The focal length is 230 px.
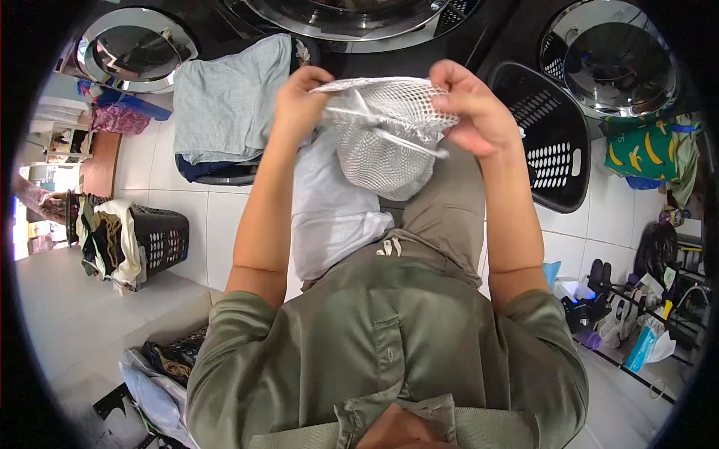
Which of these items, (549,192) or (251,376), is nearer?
(251,376)

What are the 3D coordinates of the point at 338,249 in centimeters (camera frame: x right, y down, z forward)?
(-5.6, 3.2, 42.4)

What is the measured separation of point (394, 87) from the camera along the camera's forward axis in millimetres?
215

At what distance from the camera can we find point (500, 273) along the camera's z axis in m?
0.287

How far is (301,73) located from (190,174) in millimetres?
363

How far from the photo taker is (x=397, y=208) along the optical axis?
52.1 cm

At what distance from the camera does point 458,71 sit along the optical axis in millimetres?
172

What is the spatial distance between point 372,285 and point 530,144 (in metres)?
0.765

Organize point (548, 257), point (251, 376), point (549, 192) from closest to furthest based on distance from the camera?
point (251, 376), point (549, 192), point (548, 257)

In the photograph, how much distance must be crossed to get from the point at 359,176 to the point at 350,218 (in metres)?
0.093

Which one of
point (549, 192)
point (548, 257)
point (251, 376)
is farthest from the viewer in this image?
point (548, 257)

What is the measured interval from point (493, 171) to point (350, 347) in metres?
0.237

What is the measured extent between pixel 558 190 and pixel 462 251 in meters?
0.375

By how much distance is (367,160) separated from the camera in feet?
1.088

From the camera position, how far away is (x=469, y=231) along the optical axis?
1.408ft

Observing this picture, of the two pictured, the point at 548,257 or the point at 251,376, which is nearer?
the point at 251,376

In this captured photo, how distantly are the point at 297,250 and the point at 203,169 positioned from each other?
0.957ft

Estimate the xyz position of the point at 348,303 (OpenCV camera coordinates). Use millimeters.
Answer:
(-22, 79, 248)

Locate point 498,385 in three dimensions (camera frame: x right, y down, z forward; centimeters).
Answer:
(10.6, 12.6, 13.4)

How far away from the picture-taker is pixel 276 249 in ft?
1.001

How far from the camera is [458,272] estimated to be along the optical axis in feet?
1.336

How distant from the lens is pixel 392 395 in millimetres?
145
